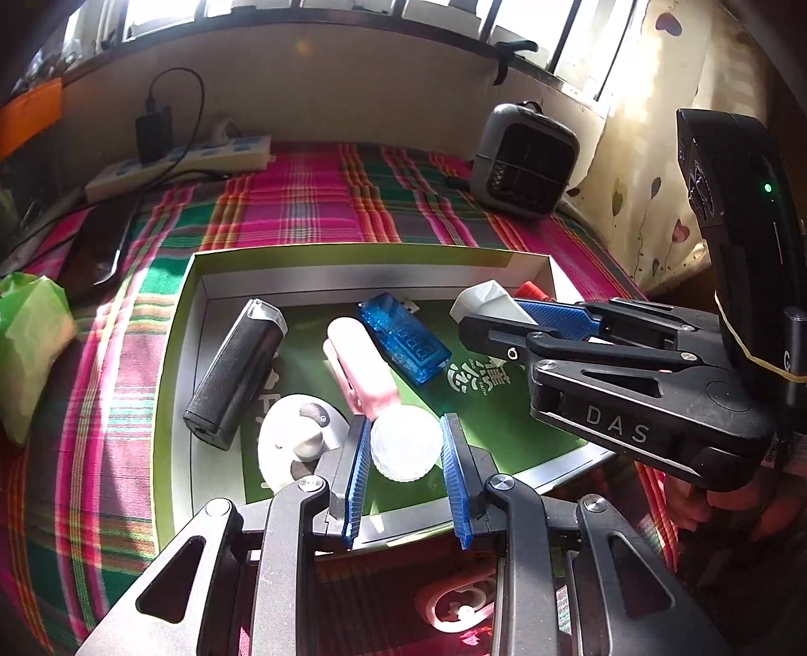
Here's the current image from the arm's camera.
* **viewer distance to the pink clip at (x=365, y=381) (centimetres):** 12.7
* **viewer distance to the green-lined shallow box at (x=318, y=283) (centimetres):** 17.6
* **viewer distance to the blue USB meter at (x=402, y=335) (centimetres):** 15.8
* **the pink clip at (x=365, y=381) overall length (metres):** 0.046
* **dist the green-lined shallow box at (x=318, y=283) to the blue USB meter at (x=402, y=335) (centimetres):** 6.1
